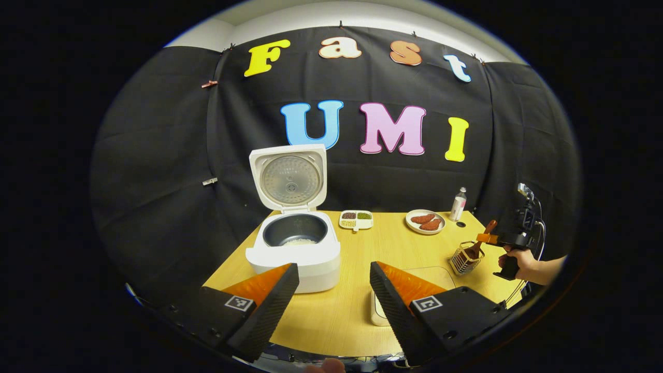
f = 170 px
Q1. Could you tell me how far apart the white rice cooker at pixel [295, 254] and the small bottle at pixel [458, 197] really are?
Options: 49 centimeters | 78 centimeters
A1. 78 centimeters

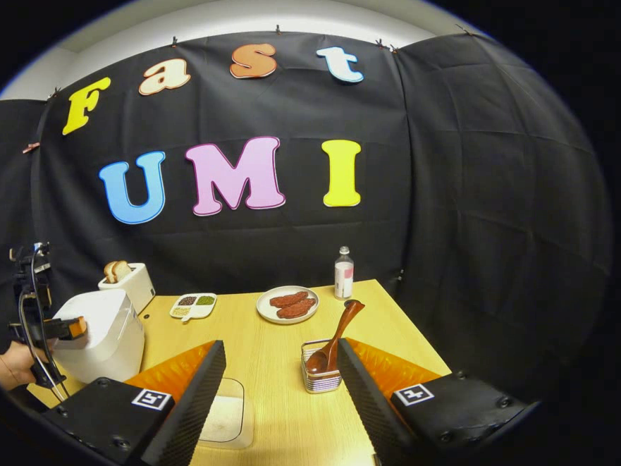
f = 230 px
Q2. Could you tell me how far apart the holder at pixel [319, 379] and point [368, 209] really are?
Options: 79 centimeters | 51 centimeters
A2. 79 centimeters

